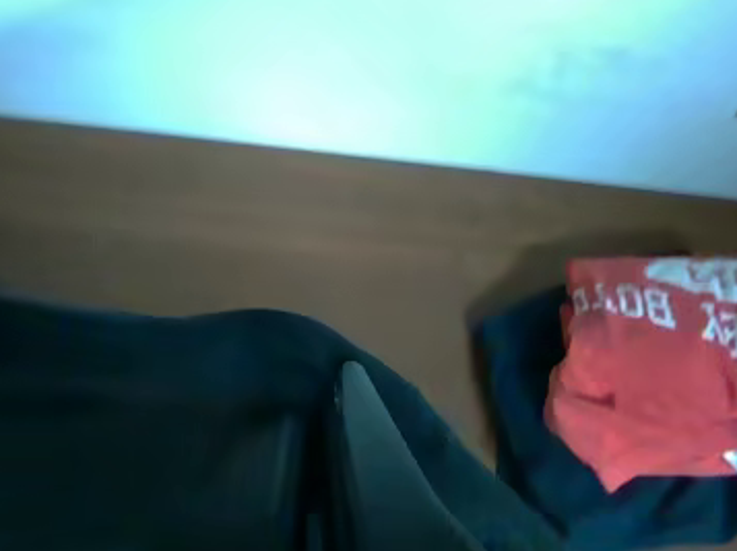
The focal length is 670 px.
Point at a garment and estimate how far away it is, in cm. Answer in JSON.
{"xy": [692, 382], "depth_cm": 51.4}
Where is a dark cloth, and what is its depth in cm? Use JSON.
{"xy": [659, 512], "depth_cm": 53.0}
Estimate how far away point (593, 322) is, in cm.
55.5
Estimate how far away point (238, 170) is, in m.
0.789
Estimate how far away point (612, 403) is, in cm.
53.1
